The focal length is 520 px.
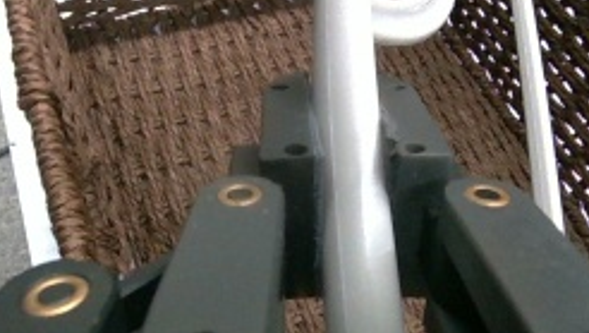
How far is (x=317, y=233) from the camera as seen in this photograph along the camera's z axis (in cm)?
9.0

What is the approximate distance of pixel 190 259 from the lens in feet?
0.223

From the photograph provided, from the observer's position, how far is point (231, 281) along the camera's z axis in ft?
0.209

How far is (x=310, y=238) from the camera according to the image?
0.090 metres

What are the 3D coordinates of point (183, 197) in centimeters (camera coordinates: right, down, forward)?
(-5.6, 1.6, 26.4)

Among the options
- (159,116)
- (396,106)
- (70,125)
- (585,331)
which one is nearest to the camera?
(585,331)

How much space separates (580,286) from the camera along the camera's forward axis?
0.062 m

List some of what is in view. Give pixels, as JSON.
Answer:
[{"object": "hanger", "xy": [348, 61]}]

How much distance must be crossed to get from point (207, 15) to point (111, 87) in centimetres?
8.3

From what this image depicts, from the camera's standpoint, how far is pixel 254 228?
7.4 cm

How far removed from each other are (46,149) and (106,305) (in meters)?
0.100

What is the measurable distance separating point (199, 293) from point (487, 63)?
1.046ft

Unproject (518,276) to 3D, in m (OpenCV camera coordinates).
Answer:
(0.028, 0.014, 0.064)

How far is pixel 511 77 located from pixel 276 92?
0.828ft

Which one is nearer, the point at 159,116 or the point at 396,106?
the point at 396,106

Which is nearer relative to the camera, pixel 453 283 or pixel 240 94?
pixel 453 283

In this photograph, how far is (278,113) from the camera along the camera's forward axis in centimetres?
10.3

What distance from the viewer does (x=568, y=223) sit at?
296mm
